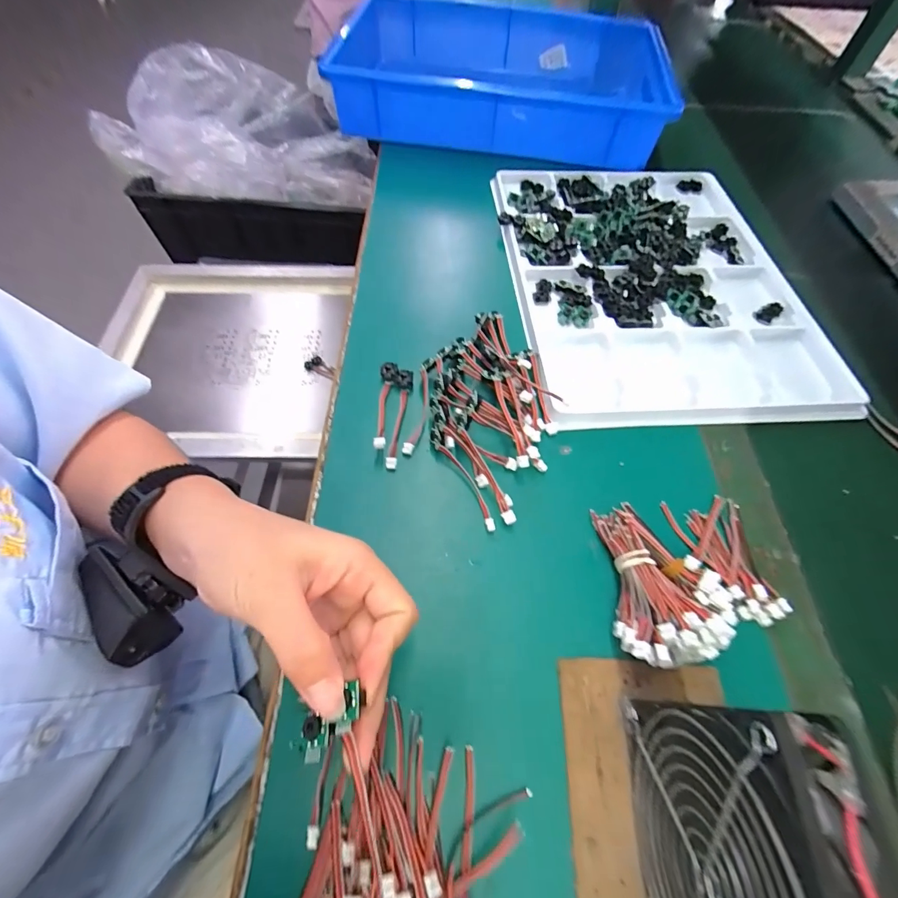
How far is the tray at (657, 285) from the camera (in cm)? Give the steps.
Endpoints: (492, 180), (865, 414)
Physical size ≈ 45.4 cm
Apparent size = √((865 − 492)² + (414 − 180)²) = 440 px
Focal length ≈ 410 px
Distance = focal length × physical size / apparent size = 410 × 45.4 / 440 = 42.3 cm
